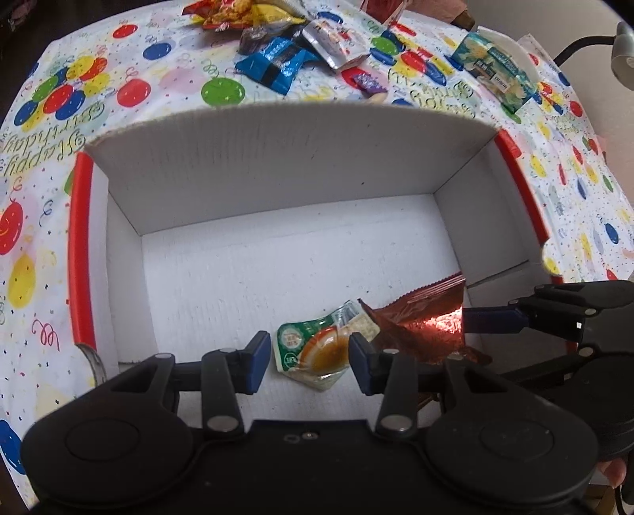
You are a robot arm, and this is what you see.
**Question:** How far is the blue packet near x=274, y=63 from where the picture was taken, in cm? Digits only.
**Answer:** 25.4

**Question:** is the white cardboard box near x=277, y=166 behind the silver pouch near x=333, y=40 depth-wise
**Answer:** Nope.

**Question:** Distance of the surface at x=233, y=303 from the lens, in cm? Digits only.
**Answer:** 20.5

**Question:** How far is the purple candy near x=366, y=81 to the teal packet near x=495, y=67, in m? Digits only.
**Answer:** 0.296

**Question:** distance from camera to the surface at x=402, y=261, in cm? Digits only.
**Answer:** 24.7

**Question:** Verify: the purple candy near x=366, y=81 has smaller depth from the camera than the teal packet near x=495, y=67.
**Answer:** Yep.

